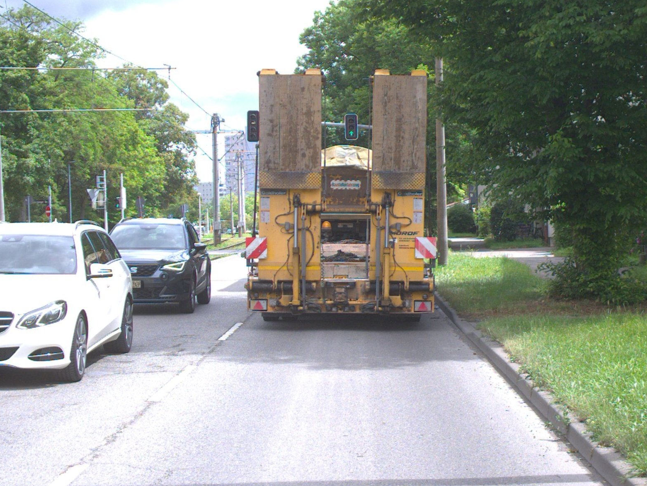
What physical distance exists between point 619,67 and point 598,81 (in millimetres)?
643

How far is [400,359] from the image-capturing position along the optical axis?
51.8ft

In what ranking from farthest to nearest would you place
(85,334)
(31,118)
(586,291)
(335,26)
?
1. (335,26)
2. (31,118)
3. (586,291)
4. (85,334)

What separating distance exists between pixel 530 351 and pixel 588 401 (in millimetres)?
3760

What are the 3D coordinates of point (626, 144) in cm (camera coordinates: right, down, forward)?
(430, -139, 2010)

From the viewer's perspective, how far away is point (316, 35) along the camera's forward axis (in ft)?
232

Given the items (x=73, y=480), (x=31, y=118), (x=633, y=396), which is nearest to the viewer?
(x=73, y=480)

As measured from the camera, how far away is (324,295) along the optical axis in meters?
18.7

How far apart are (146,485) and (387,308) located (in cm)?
1052

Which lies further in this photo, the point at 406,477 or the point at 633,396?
the point at 633,396

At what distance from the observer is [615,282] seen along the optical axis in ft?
68.6

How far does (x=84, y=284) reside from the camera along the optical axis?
1369cm

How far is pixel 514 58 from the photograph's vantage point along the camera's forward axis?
20077 mm

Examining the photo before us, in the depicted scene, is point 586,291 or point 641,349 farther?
point 586,291

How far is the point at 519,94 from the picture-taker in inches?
848

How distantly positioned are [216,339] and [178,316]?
14.7ft

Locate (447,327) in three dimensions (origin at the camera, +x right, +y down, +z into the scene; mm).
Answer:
(1783, 1208, 20389)

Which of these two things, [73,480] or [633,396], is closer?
[73,480]

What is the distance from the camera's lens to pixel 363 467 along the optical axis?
28.9 ft

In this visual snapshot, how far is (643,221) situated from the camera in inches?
826

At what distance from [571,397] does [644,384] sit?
21.5 inches

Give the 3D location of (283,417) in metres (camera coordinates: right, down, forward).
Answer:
(-0.31, 1.36, 11.19)

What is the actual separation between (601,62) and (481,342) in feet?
14.9
